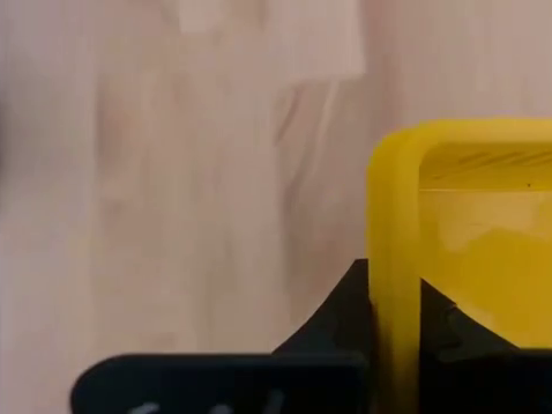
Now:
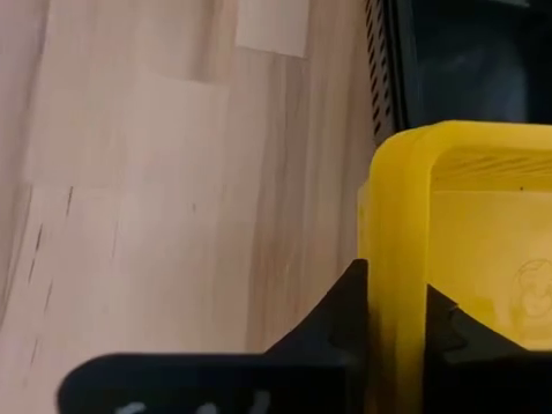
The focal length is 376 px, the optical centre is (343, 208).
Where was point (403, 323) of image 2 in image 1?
on the gripper
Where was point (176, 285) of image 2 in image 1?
out of view
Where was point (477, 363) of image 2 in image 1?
on the gripper
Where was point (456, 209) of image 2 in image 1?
moved
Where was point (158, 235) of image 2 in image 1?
out of view
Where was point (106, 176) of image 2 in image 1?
out of view
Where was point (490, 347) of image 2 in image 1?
on the gripper
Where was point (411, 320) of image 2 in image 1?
on the gripper
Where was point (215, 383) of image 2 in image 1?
on the gripper
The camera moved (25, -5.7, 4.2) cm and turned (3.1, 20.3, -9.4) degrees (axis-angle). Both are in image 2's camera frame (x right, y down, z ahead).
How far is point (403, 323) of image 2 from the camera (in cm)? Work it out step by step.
In image 1: it moves with the camera, so can't triangulate
Estimated depth ≈ 6.5 cm
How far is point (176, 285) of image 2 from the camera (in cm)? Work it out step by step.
In image 1: out of view, so can't triangulate
Estimated depth ≈ 19.7 cm
